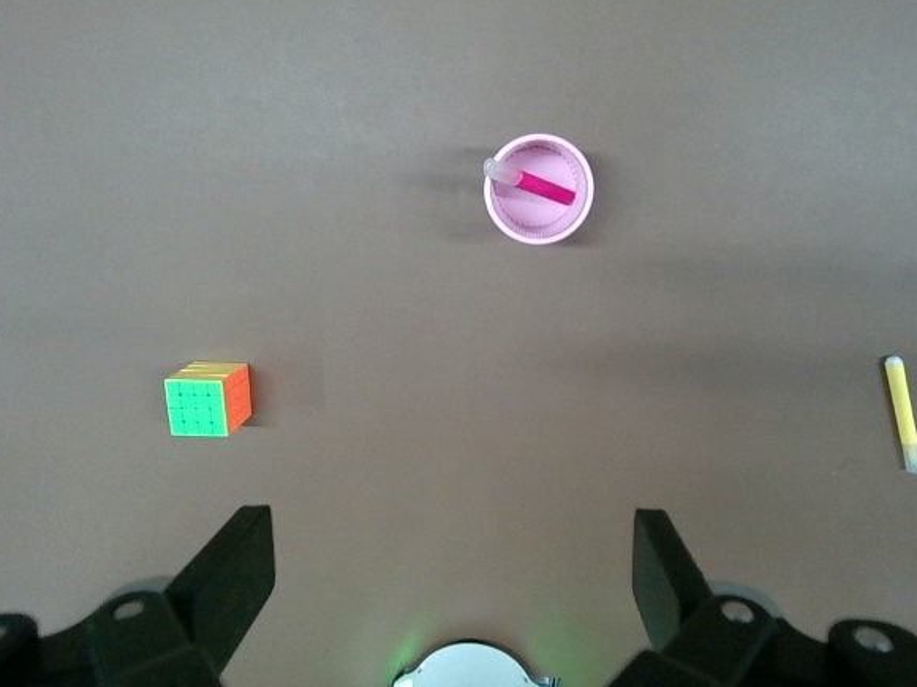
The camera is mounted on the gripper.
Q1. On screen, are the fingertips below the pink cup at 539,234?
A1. yes

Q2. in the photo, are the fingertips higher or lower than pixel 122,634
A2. higher

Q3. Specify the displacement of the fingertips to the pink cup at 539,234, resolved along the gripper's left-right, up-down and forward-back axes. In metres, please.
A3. right: 0.053 meters, up: 0.100 meters, forward: 0.390 meters

